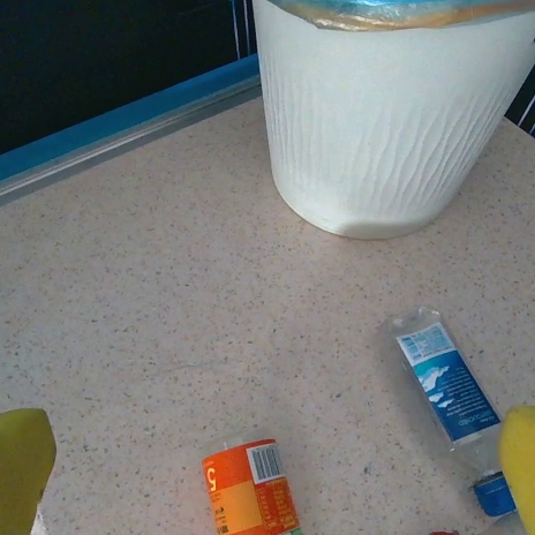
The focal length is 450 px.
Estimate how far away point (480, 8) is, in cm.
25.5
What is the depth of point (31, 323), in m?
0.447
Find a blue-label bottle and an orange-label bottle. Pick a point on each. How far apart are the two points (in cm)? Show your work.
Blue-label bottle: pixel (449, 386), depth ≈ 34.7 cm
Orange-label bottle: pixel (250, 500), depth ≈ 30.3 cm
Offset in the image plane ≈ 16.5 cm
Depth offset = 34.7 - 30.3 = 4.4 cm
Total distance = sqrt(offset in the image plane^2 + depth offset^2) = sqrt(16.5^2 + 4.4^2) = 17.1 cm
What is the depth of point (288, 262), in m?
0.478
